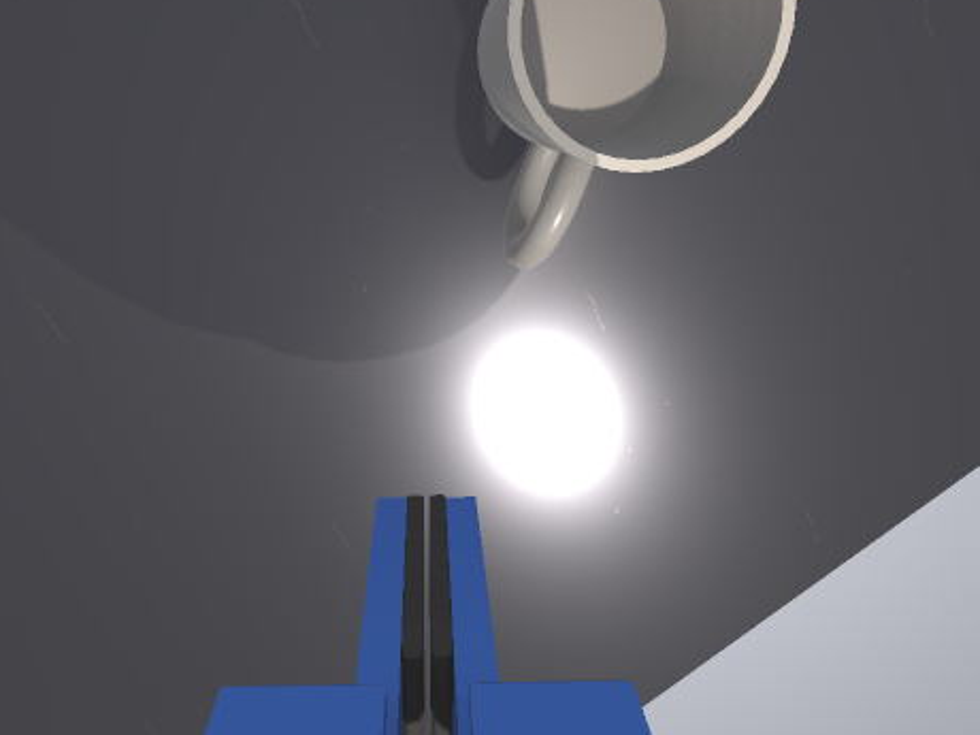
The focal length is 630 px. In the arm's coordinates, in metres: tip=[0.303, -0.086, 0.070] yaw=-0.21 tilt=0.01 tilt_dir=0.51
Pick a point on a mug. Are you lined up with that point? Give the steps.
Mug: at (629, 52)
Spot straight below the gripper: (419, 251)
Gap right in the picture ≈ 0.072 m
Gap up in the picture ≈ 0.070 m
Picture right, in the arm's axes = (cos(yaw), sin(yaw)) = (cos(-0.21), sin(-0.21)) = (0.978, -0.208)
Picture up, in the arm's axes = (-sin(yaw), cos(yaw)) = (0.208, 0.978)
Move = gap right × picture right + gap up × picture up = 0.072 × (0.978, -0.208) + 0.070 × (0.208, 0.978) = (0.085, 0.053) m
Goal = tip + move = (0.303, -0.086) + (0.085, 0.053) = (0.388, -0.033) m
Distance to move = √(0.085² + 0.053²) = 0.100 m
Lined up (within 0.02 m)? 0.100 ≥ 0.02, so no
